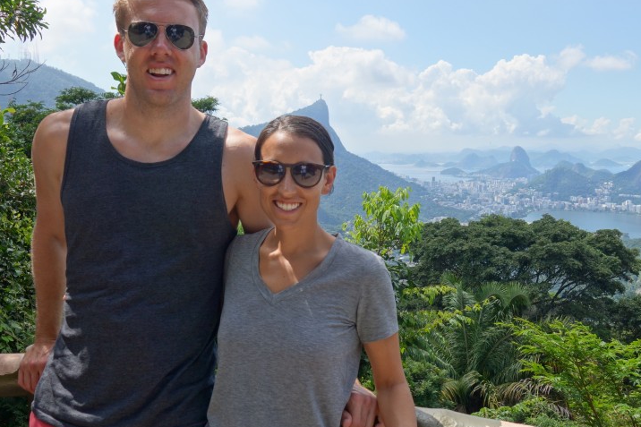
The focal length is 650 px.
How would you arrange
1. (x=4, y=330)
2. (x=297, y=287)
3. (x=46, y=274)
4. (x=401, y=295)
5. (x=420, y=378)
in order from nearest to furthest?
1. (x=297, y=287)
2. (x=46, y=274)
3. (x=4, y=330)
4. (x=401, y=295)
5. (x=420, y=378)

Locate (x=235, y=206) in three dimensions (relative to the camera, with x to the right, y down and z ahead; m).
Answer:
(-0.18, -0.02, 1.35)

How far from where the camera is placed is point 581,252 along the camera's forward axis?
2717 centimetres

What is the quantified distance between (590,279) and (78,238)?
28104mm

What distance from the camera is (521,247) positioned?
29.0 m

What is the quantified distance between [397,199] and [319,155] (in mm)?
3799

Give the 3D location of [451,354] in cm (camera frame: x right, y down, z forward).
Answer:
(298, 319, 1473)

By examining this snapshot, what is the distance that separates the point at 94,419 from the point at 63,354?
0.16m

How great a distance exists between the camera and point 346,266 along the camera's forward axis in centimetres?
118

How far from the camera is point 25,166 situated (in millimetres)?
3970

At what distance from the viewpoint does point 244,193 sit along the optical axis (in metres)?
1.32

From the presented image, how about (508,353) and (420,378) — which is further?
(508,353)

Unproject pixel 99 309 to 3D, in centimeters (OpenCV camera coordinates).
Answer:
(-43, 19, 127)

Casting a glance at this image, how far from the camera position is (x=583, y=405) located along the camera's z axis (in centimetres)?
619

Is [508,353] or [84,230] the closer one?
[84,230]

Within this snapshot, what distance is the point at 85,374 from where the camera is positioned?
1.27 metres

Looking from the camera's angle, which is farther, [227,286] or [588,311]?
[588,311]

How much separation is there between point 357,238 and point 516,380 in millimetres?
10114

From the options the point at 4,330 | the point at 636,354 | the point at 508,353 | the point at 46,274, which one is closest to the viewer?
the point at 46,274

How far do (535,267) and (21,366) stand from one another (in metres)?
28.3

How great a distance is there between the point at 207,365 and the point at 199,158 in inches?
16.4

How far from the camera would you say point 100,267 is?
1272mm

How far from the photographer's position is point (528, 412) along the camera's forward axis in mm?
9775
